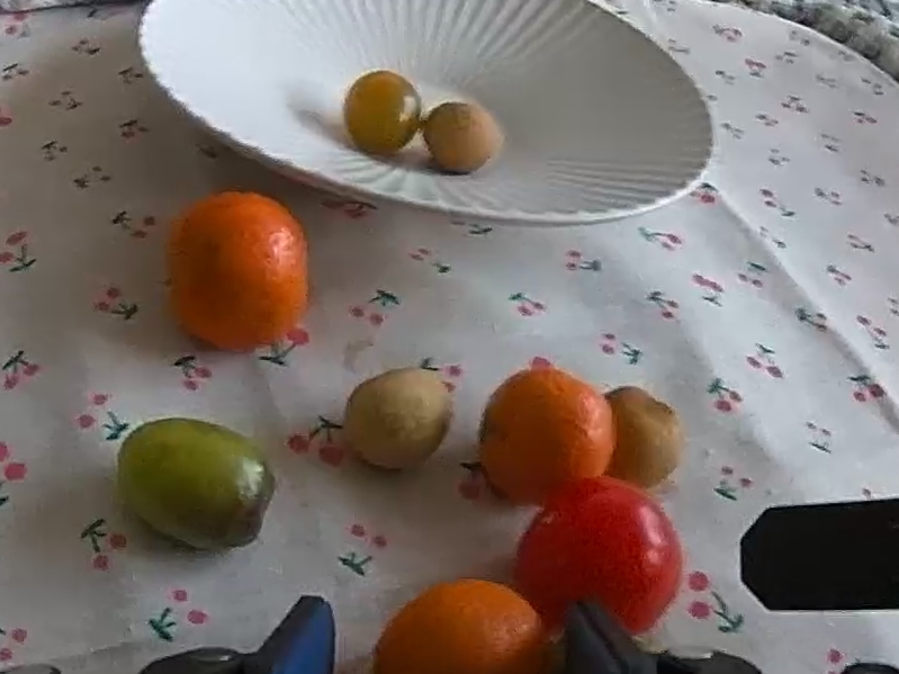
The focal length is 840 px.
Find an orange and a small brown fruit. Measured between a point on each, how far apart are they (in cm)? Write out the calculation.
Orange: at (234, 244), depth ≈ 20.3 cm
Small brown fruit: at (397, 418), depth ≈ 20.3 cm
Difference across the image ≈ 6.0 cm
Depth difference = 20.3 - 20.3 = 0.0 cm
Distance = √(difference across the image² + depth difference²) = √(6.0² + 0.0²) = 6.0 cm
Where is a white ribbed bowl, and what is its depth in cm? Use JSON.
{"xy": [260, 42], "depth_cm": 29.9}
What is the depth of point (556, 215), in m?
0.23
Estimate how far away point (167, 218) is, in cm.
24.9
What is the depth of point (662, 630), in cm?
19.8
